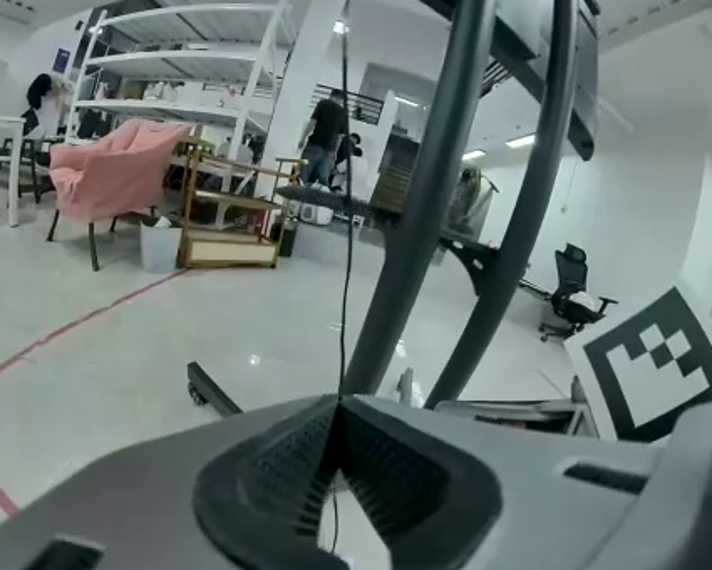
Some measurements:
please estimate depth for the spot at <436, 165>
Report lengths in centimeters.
24.7 centimeters
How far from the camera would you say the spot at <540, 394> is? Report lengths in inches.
49.1 inches
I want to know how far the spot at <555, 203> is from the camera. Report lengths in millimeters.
3305 millimeters
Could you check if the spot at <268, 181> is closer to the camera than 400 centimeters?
Yes
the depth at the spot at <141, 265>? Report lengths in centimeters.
115.3 centimeters
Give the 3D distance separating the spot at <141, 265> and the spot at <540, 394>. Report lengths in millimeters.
2404 millimeters
